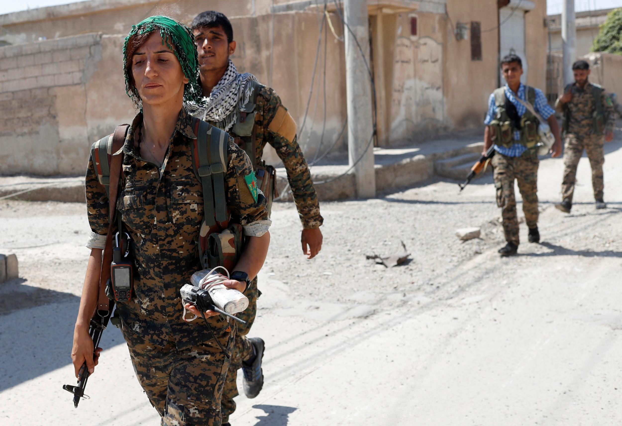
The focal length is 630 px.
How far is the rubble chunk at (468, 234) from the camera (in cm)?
660.2
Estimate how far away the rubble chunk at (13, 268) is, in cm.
532.4
